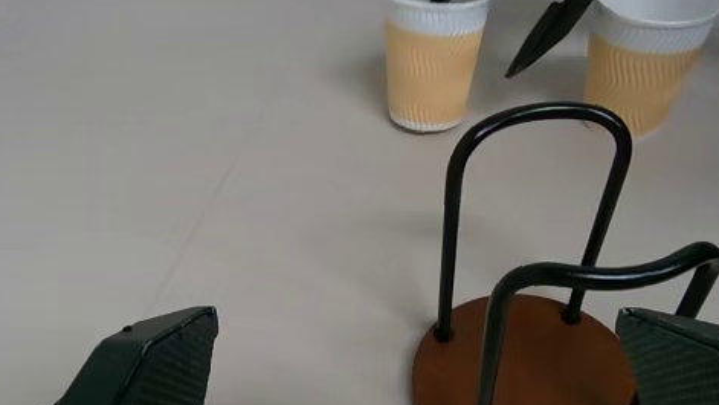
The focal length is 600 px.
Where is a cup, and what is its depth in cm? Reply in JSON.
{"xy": [431, 37], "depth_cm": 36.2}
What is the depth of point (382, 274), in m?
0.32
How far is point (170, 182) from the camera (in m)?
0.39
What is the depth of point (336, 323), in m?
0.30
